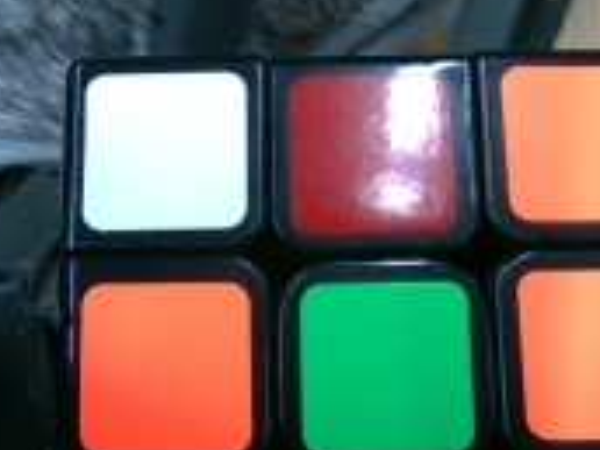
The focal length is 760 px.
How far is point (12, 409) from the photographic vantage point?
71 millimetres

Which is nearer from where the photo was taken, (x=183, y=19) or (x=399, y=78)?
(x=399, y=78)

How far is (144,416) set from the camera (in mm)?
69

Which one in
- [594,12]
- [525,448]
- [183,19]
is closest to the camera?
[525,448]

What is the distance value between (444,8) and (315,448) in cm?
13.0

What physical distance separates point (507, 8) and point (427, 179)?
5.5cm

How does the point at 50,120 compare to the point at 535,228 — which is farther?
the point at 50,120

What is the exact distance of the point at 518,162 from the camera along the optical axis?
7.3cm

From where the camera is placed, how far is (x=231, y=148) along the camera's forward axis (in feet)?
0.241

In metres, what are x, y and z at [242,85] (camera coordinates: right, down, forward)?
(-0.006, -0.014, 0.074)

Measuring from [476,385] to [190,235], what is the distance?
30 mm

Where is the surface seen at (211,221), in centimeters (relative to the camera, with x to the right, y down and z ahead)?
(-0.8, 0.0, 7.2)

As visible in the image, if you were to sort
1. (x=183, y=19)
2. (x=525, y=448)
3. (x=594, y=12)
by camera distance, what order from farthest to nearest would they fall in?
1. (x=594, y=12)
2. (x=183, y=19)
3. (x=525, y=448)

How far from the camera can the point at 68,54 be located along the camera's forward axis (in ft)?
0.560

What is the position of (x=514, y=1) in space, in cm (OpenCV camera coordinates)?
(3.3, -3.4, 11.5)

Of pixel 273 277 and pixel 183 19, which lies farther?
pixel 183 19

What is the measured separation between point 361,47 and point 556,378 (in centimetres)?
11.8

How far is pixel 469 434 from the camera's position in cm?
6.8

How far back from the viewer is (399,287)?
0.071 meters

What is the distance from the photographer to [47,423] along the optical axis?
73mm

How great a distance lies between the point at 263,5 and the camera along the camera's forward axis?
0.549 feet

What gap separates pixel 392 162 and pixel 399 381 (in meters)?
0.021
